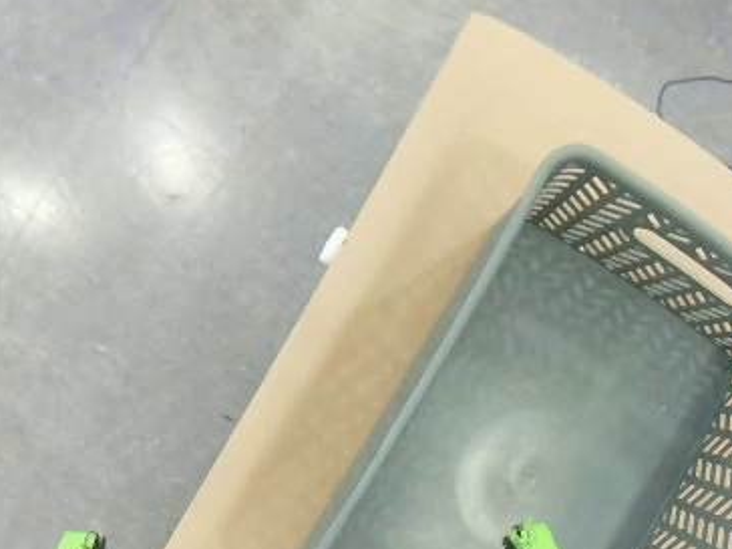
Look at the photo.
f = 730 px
**Question:** Which has the lower depth value, the point at (726, 391) or the point at (125, 439)?
1. the point at (726, 391)
2. the point at (125, 439)
**Answer:** 1

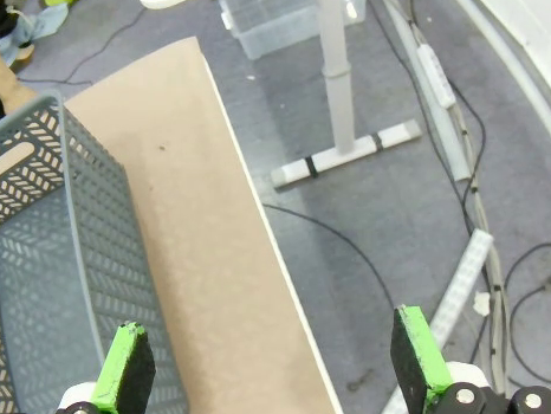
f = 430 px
**Question:** Which has the lower depth value, the point at (24, 53) or the point at (303, 24)?
1. the point at (24, 53)
2. the point at (303, 24)
**Answer:** 2

